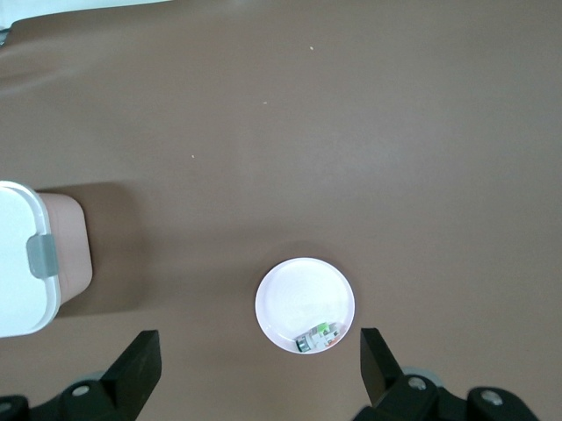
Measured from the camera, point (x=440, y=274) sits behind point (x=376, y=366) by 50.3cm.
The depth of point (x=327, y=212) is 63.0cm.
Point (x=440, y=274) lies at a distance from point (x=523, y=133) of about 29.0cm.
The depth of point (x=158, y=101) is 63.4cm.
